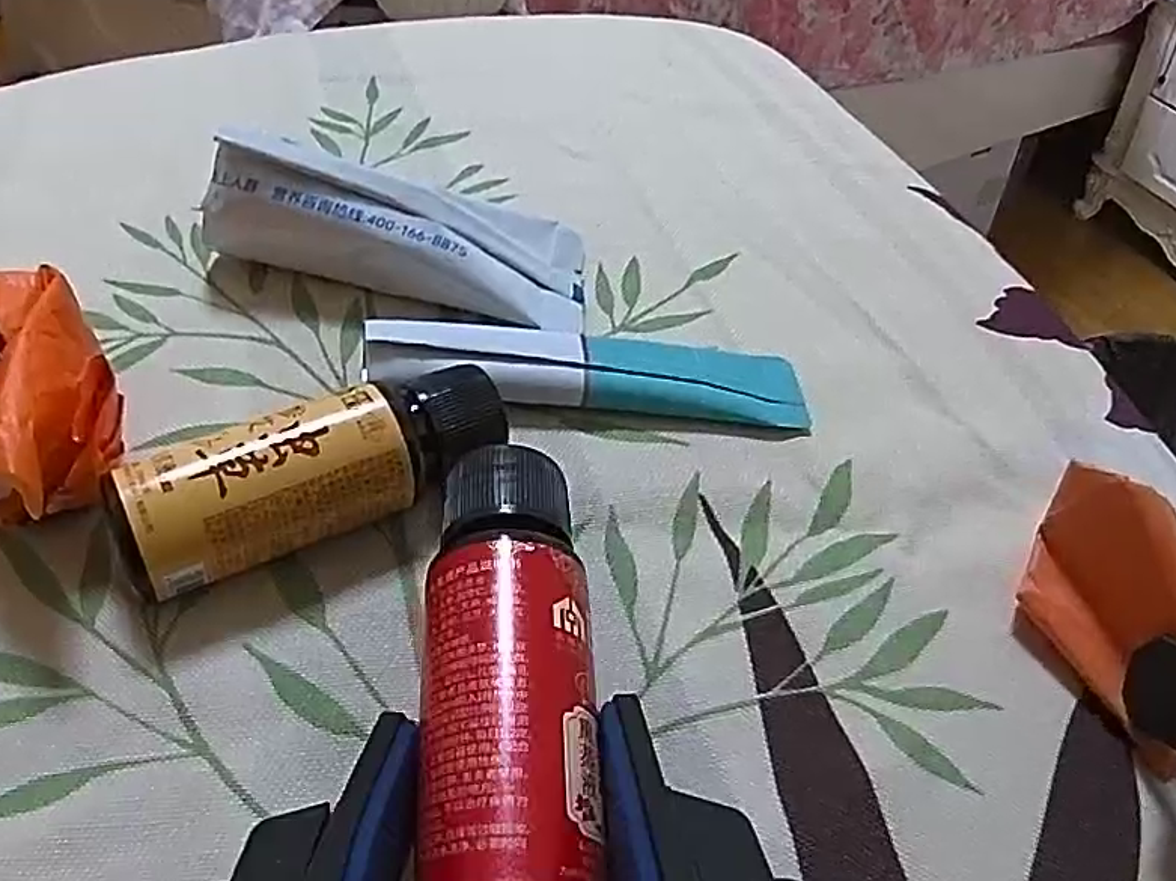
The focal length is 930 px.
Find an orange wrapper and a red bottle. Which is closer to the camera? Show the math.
Orange wrapper: at (11, 423), depth ≈ 13.0 cm
Red bottle: at (512, 872), depth ≈ 9.5 cm
Compare the depths: 9.5 < 13.0
Answer: red bottle
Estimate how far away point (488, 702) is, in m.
0.11
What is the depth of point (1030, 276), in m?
1.42
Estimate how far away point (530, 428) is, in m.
0.18
